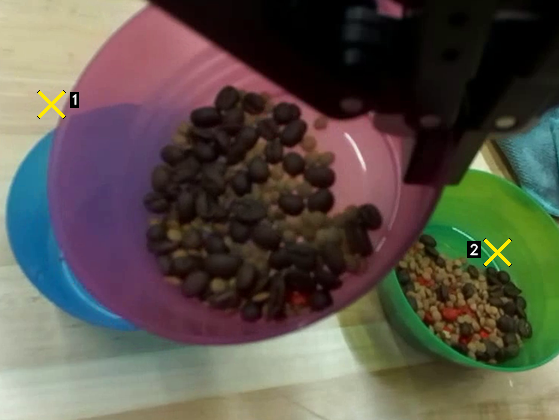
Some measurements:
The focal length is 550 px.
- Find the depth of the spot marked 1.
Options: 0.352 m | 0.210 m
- 0.352 m
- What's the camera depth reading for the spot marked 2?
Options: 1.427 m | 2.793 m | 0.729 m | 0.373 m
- 0.373 m
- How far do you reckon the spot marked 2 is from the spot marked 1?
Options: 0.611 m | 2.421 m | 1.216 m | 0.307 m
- 0.307 m
